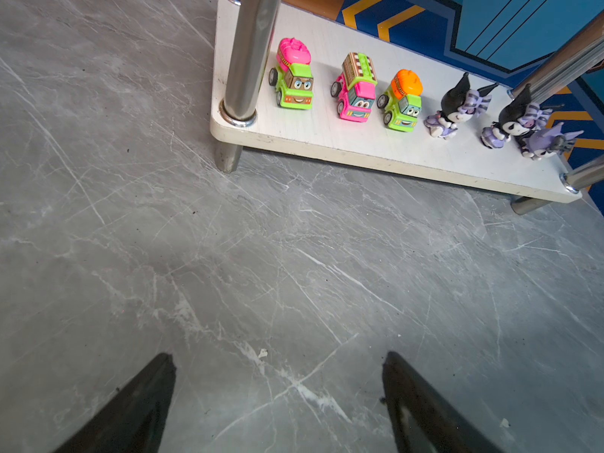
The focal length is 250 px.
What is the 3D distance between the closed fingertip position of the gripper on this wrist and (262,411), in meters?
0.119

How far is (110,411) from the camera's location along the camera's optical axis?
60 millimetres

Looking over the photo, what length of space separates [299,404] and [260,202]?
0.165m

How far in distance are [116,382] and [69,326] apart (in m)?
0.047

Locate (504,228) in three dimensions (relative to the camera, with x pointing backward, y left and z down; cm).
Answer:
(-40.3, -29.7, 0.2)

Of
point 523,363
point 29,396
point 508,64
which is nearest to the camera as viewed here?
point 29,396

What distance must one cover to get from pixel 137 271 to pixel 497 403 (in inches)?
13.95

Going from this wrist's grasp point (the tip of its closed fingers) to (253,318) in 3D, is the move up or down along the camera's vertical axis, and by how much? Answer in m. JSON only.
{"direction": "down", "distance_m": 0.021}

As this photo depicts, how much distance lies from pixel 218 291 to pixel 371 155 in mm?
179

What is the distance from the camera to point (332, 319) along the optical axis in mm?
234

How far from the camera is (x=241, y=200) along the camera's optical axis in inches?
9.64

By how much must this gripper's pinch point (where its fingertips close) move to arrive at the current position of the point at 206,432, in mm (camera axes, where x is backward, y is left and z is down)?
(-70, 55, 79)

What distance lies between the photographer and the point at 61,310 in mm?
157

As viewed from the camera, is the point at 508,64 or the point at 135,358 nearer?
the point at 135,358

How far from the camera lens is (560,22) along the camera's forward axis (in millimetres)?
593

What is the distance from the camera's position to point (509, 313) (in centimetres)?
33.3

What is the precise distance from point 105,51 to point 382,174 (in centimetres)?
34.5

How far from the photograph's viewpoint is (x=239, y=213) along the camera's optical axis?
238 millimetres

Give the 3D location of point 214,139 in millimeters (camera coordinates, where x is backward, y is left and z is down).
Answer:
(-260, 93, -86)

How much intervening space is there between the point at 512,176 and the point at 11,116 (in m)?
0.517

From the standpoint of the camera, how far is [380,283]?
0.272 meters

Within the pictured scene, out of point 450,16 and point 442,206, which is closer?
point 442,206

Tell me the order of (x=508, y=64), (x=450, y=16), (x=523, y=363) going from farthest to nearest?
(x=508, y=64), (x=450, y=16), (x=523, y=363)

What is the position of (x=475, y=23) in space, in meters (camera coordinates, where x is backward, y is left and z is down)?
(-0.562, -0.362, -0.400)

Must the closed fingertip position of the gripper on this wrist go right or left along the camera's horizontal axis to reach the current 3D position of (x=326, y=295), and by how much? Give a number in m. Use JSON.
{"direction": "right", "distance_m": 0.030}

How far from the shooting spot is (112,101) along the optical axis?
0.230 metres

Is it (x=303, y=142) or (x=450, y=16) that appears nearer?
(x=303, y=142)
